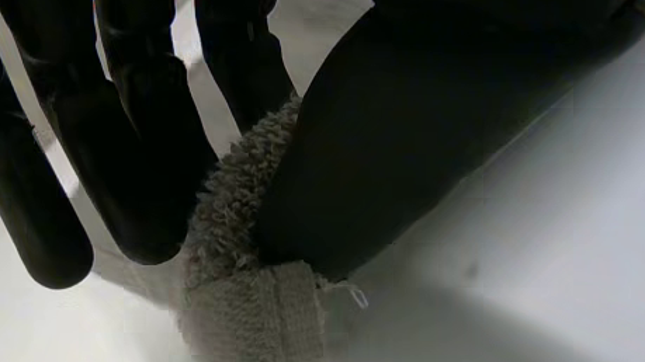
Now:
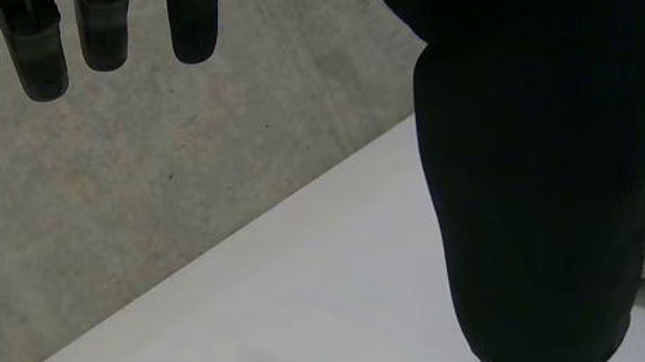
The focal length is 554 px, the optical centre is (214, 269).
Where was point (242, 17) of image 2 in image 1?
out of view
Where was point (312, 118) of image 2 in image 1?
out of view
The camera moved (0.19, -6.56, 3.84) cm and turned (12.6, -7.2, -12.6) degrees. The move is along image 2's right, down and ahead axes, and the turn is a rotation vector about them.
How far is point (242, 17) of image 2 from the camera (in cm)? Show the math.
Same point in image 1: out of view, so can't triangulate
Estimated depth: about 62.4 cm
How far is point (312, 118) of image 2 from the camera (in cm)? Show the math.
Same point in image 1: out of view, so can't triangulate
Estimated depth: about 66.9 cm
